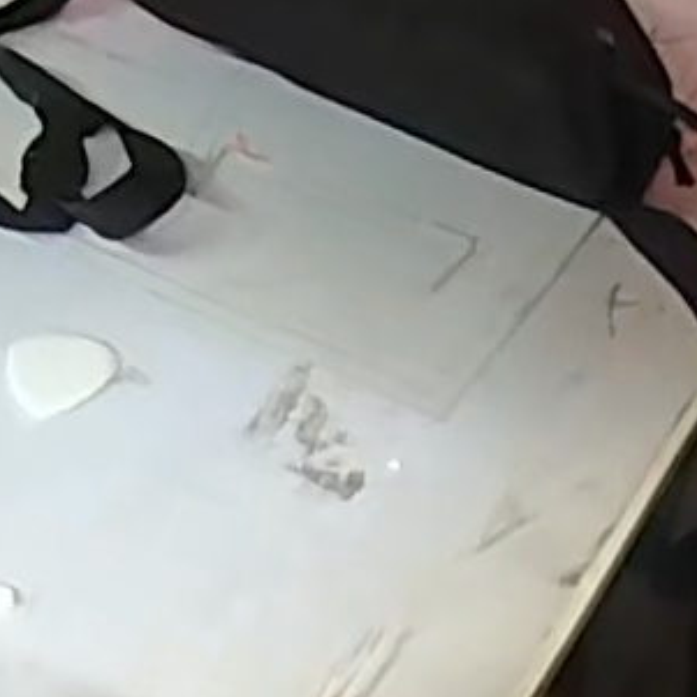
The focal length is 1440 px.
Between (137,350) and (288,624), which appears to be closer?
(288,624)

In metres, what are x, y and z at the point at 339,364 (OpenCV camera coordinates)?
(-0.004, 0.006, 0.551)

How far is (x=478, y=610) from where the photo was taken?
0.47m

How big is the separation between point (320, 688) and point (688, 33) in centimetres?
40.4

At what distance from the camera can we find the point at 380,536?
490mm

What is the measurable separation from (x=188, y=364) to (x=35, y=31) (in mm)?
239

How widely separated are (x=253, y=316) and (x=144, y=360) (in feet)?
0.16

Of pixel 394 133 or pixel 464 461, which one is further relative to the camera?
pixel 394 133

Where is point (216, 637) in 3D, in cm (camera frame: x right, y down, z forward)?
(-4.3, 9.3, 45.9)

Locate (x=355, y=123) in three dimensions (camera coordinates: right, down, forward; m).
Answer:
(0.003, -0.102, 0.666)

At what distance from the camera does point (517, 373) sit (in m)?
0.55

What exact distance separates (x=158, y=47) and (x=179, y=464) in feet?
0.88

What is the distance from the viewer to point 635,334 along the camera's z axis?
0.57 meters

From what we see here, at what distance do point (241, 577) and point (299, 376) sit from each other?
3.90 inches

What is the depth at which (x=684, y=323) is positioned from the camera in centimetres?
56.6

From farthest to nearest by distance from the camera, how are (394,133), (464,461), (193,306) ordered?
(394,133) → (193,306) → (464,461)

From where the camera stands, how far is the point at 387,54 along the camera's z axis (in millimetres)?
601

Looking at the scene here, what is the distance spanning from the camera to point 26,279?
1.882 ft

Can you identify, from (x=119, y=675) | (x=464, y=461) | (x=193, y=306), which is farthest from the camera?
(x=193, y=306)

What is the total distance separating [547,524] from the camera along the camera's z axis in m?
0.50

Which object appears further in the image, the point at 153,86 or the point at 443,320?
the point at 153,86

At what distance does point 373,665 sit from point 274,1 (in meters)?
0.30

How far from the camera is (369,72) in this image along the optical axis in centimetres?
62.4
